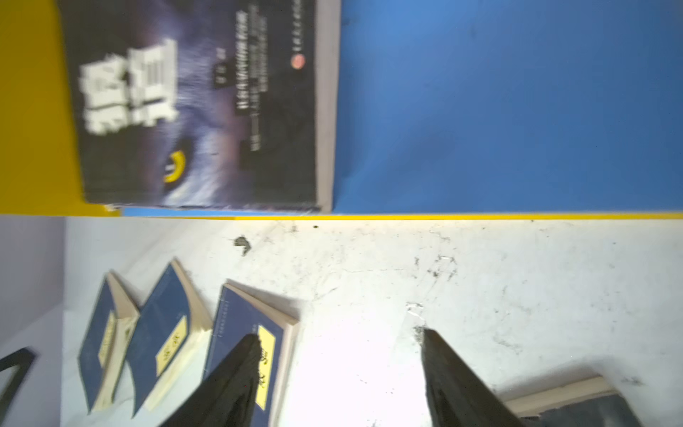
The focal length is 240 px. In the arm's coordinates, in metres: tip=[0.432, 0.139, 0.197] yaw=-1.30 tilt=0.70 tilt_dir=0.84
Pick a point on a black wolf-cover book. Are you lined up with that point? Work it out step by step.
Black wolf-cover book: at (193, 76)
Where the gripper would land if lowered straight down: (403, 273)
Gap right in the picture: about -0.089 m
Gap up in the picture: about 0.127 m
Picture right, in the arm's axes = (cos(yaw), sin(yaw)) = (cos(-1.30), sin(-1.30)) = (0.267, -0.964)
Picture up, in the arm's axes = (-sin(yaw), cos(yaw)) = (0.964, 0.267)
Move = gap right * picture right + gap up * picture up = -0.089 * (0.267, -0.964) + 0.127 * (0.964, 0.267) = (0.099, 0.120) m
Goal = tip + move = (0.432, 0.139) + (0.099, 0.120) = (0.531, 0.259) m
Distance to move = sqrt(0.099^2 + 0.120^2) = 0.156 m
Lined up (within 0.02 m)? 0.156 >= 0.02, so no
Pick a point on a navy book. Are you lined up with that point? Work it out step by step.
Navy book: at (245, 316)
Where the gripper would land if lowered straight down: (403, 273)
Gap right in the picture: about -0.205 m
Gap up in the picture: about -0.061 m
Picture right, in the arm's axes = (cos(yaw), sin(yaw)) = (cos(-1.30), sin(-1.30)) = (0.267, -0.964)
Picture up, in the arm's axes = (-sin(yaw), cos(yaw)) = (0.964, 0.267)
Move = gap right * picture right + gap up * picture up = -0.205 * (0.267, -0.964) + (-0.061) * (0.964, 0.267) = (-0.114, 0.181) m
Goal = tip + move = (0.432, 0.139) + (-0.114, 0.181) = (0.318, 0.320) m
Distance to move = sqrt((-0.114)^2 + 0.181^2) = 0.214 m
Lined up (within 0.02 m)? 0.214 >= 0.02, so no
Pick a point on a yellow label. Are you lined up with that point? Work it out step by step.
Yellow label: at (176, 337)
Where the gripper would land if lowered straight down: (403, 273)
Gap right in the picture: about -0.329 m
Gap up in the picture: about -0.103 m
Picture right, in the arm's axes = (cos(yaw), sin(yaw)) = (cos(-1.30), sin(-1.30)) = (0.267, -0.964)
Picture up, in the arm's axes = (-sin(yaw), cos(yaw)) = (0.964, 0.267)
Move = gap right * picture right + gap up * picture up = -0.329 * (0.267, -0.964) + (-0.103) * (0.964, 0.267) = (-0.187, 0.290) m
Goal = tip + move = (0.432, 0.139) + (-0.187, 0.290) = (0.245, 0.429) m
Distance to move = sqrt((-0.187)^2 + 0.290^2) = 0.345 m
Lined up (within 0.02 m)? 0.345 >= 0.02, so no
